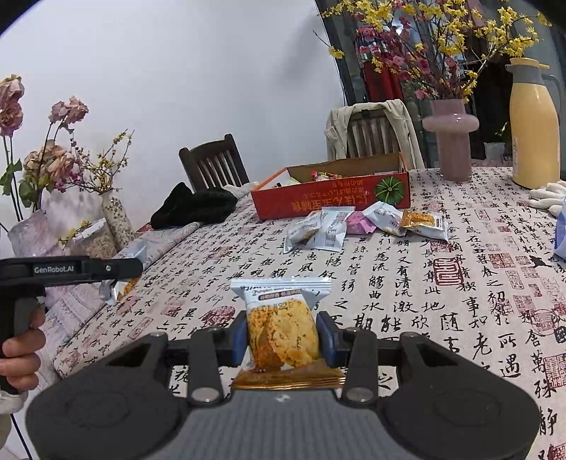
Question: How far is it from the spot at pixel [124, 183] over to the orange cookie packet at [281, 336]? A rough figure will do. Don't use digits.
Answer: Ninety-five centimetres.

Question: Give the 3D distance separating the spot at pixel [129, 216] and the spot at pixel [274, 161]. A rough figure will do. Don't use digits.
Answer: One hundred twenty-eight centimetres.

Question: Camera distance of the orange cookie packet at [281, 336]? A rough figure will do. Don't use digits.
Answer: Eleven centimetres.

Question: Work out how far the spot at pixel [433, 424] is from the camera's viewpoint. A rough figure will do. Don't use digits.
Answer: Four centimetres.

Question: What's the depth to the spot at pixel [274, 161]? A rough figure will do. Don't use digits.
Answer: One hundred eighty-seven centimetres.

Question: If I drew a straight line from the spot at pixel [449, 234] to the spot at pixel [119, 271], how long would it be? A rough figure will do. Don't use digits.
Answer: Forty-one centimetres.

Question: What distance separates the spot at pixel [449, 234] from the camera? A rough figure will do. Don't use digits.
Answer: Thirty-three centimetres.

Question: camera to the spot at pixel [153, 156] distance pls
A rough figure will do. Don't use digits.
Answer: Ninety-two centimetres.

